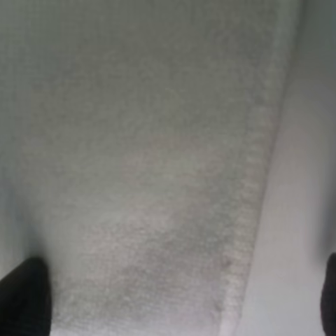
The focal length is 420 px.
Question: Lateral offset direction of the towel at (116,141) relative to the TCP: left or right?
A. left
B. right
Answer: A

